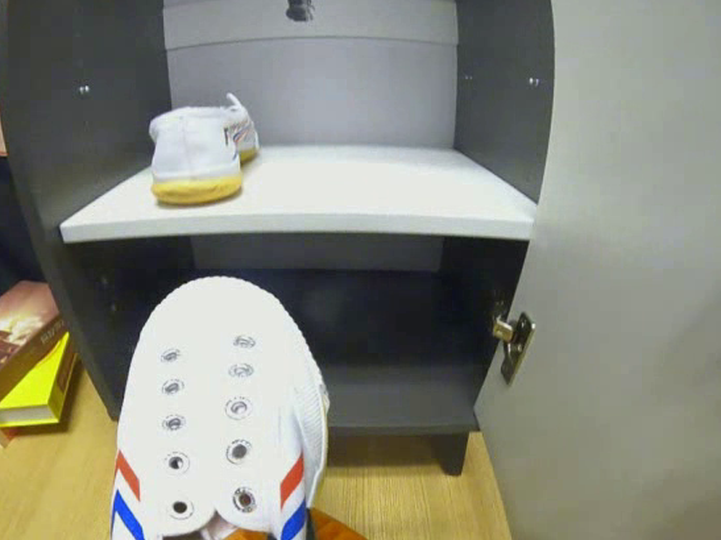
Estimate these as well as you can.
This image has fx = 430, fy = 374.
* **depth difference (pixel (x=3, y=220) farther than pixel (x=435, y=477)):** 0.249 m
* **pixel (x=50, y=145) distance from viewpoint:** 0.249 m
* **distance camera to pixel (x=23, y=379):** 0.370 m
